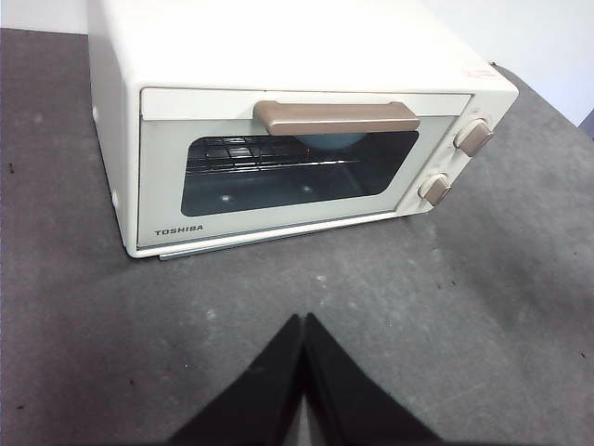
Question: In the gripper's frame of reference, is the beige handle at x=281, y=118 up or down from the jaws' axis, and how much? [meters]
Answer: The gripper's vertical error to the beige handle at x=281, y=118, expressed in its own frame, is 0.038 meters up.

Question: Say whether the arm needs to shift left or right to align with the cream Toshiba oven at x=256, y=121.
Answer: My answer: left.

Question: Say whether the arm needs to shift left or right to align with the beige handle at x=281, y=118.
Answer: My answer: left.

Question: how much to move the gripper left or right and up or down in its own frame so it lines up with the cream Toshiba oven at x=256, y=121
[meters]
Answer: Move 0.035 meters to the left and 0.033 meters up.

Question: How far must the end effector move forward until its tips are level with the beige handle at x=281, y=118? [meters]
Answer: 0.184 meters along the approach axis.

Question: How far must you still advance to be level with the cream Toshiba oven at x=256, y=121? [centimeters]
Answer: Roughly 20.8 centimeters.

